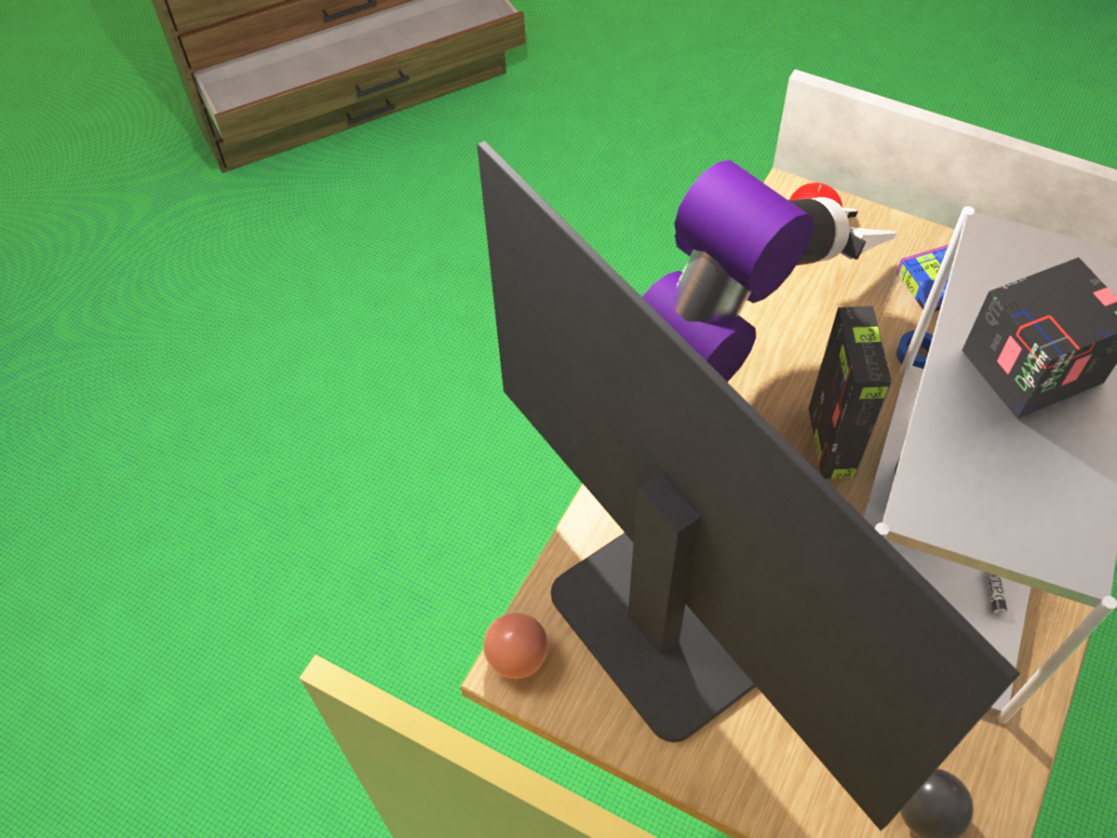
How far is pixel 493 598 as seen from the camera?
2.15 metres

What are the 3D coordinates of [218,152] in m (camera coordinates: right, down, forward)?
(-0.846, -0.663, 2.769)

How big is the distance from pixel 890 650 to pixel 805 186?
0.83m

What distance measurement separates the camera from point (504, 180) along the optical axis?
92.9cm

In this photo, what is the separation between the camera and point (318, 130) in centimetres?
285.0

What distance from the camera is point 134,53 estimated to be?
309.6 cm

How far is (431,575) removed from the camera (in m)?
2.18

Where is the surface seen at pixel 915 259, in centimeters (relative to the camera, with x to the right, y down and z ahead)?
(45.8, -20.5, 143.1)

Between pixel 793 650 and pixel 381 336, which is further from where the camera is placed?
pixel 381 336

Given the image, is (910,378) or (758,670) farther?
(910,378)

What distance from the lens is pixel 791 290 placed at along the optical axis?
4.735 ft

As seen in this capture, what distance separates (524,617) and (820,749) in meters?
0.32

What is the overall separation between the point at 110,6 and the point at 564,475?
2059mm

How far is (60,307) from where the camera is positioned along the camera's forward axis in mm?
2586

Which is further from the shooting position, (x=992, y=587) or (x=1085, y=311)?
(x=992, y=587)

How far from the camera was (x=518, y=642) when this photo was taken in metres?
1.11

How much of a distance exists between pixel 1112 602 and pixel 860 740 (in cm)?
23.0
